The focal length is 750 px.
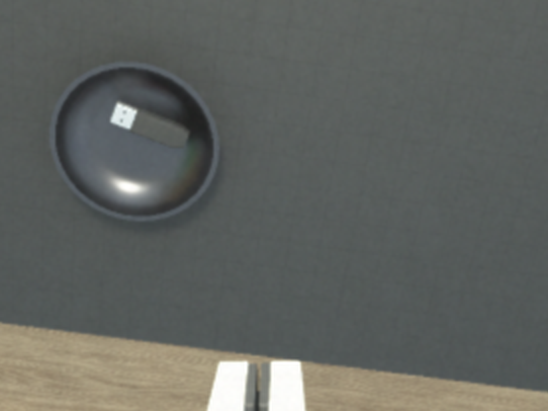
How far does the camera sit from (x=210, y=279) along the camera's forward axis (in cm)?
48.9

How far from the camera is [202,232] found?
47.5cm

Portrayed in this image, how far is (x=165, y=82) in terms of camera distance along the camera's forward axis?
1.386 feet

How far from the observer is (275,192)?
1.513ft

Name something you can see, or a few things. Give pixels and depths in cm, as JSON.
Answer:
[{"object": "plug", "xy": [151, 125], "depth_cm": 43.1}, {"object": "bowl", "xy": [127, 157], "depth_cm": 45.0}]

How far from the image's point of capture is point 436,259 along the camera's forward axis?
18.77 inches
